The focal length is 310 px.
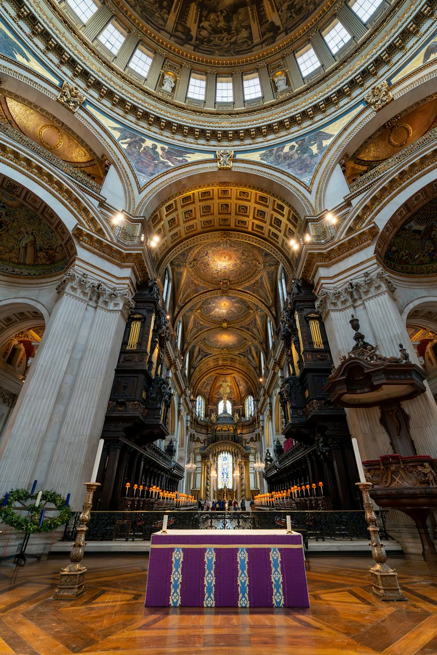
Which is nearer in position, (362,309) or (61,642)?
(61,642)

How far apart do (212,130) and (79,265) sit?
11478mm

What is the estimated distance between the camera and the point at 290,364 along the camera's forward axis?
16.9 meters

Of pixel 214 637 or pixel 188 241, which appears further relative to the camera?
pixel 188 241

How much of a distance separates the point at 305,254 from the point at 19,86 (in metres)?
13.4

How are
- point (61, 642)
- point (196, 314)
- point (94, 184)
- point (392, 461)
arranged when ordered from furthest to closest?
1. point (196, 314)
2. point (94, 184)
3. point (392, 461)
4. point (61, 642)

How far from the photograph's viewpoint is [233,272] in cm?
2441

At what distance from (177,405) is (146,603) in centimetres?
2442

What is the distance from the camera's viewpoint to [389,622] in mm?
3344

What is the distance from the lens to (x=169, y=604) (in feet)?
13.2

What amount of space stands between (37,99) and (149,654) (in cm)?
1724

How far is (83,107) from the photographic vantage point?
1386cm

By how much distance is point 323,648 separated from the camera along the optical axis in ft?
9.05

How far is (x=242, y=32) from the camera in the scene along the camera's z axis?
2061 cm

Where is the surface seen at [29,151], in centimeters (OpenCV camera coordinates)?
(-667, -627, 1069)

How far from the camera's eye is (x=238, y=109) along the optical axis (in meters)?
18.3

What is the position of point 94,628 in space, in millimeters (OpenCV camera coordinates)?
(-1167, 2828, 3227)

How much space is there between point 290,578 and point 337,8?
25.4 metres

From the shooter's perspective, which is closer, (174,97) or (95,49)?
(95,49)

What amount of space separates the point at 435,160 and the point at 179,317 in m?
20.0

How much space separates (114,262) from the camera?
497 inches

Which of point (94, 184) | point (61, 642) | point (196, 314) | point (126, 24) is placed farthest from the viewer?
point (196, 314)

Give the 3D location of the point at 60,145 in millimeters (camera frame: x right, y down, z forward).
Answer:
(-7488, -8728, 14294)
